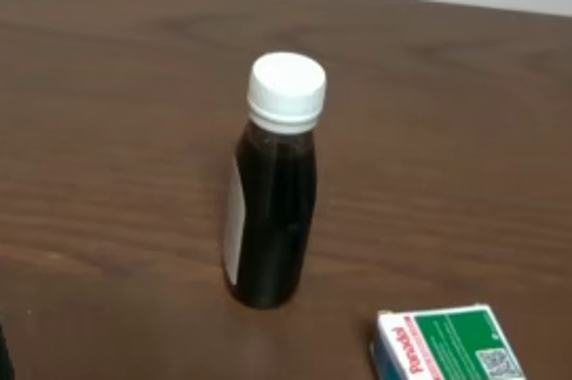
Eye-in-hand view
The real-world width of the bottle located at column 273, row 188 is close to 3 centimetres.
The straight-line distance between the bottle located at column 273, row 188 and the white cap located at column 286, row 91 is 4 centimetres.
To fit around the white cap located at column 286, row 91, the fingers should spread 3 centimetres.
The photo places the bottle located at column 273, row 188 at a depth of 28 centimetres.
